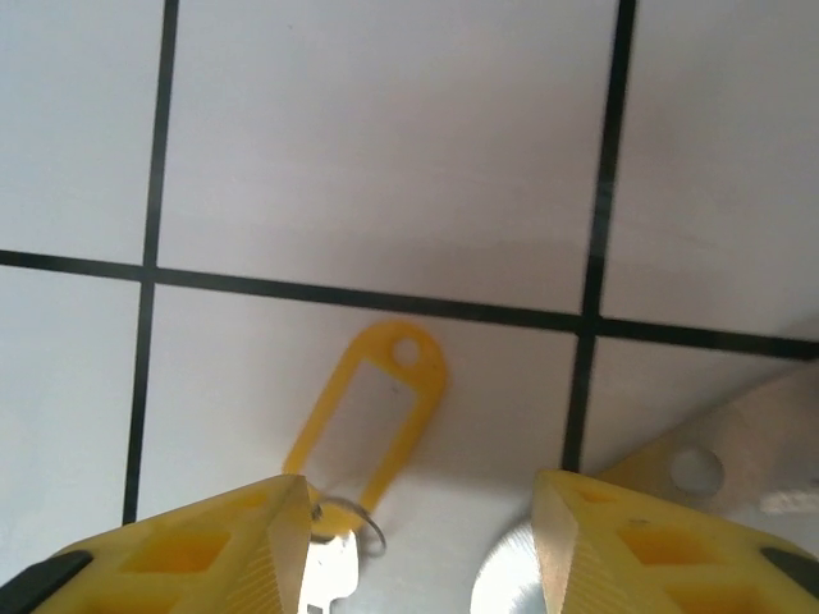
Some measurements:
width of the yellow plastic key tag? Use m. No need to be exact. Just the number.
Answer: 0.02
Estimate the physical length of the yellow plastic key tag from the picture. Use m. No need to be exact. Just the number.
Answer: 0.04
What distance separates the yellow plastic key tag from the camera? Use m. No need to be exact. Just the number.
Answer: 0.11
